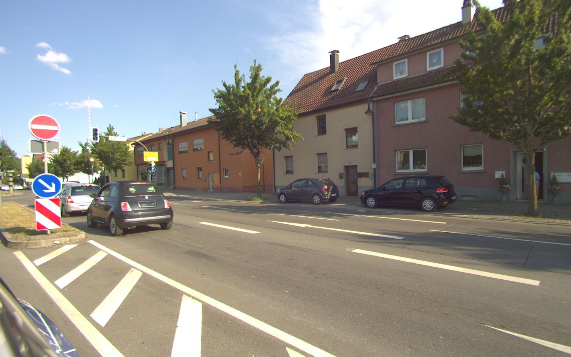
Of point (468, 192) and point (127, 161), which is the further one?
point (127, 161)

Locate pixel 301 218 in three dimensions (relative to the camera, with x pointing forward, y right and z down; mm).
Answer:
(11376, 784, 1532)

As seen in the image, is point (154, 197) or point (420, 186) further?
point (420, 186)

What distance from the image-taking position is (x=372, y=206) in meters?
14.0

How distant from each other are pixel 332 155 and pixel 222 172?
14.0 meters

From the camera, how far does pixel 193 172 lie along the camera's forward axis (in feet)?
113

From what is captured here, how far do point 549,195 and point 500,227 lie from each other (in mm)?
6363

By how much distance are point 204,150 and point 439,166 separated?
24115 mm

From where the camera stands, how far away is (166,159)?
39446 millimetres

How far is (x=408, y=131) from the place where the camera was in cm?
1676

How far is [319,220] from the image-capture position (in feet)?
35.3

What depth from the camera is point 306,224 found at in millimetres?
9549

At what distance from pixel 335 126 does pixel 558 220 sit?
12837 mm

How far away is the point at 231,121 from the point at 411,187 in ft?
40.8

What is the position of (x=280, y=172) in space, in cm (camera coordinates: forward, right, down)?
(2416, -5, -37)

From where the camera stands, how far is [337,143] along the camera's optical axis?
20.1 meters

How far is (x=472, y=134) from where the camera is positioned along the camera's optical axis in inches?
572

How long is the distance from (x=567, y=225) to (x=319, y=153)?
1393 cm

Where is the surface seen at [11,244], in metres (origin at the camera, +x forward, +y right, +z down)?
(6.75, -6.14, 1.47)

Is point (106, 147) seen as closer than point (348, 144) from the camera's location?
No

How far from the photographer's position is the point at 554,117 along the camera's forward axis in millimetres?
10209

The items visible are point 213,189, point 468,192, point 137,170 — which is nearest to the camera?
point 468,192

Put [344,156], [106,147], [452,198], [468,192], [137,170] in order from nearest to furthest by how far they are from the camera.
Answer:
1. [452,198]
2. [468,192]
3. [344,156]
4. [106,147]
5. [137,170]
